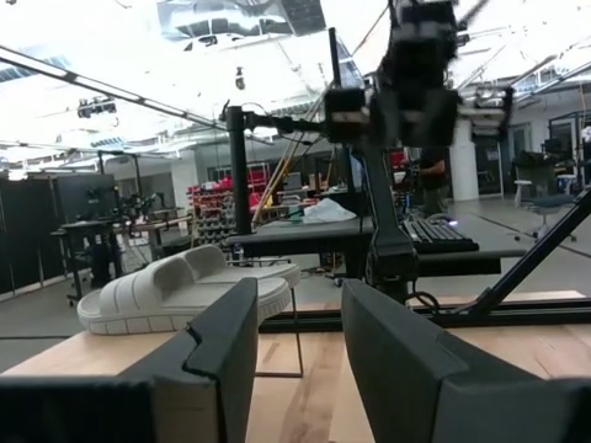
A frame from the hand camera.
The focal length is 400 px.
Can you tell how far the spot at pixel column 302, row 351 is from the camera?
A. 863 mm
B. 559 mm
B.
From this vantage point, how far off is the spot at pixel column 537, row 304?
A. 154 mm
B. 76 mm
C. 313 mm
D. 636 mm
D.
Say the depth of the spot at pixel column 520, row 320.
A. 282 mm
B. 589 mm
B.
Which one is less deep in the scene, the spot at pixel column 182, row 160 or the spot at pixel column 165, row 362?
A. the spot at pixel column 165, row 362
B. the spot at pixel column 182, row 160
A.
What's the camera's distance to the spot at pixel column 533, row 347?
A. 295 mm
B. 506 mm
B.
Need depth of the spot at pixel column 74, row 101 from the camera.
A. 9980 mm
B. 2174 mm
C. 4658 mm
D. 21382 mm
C.
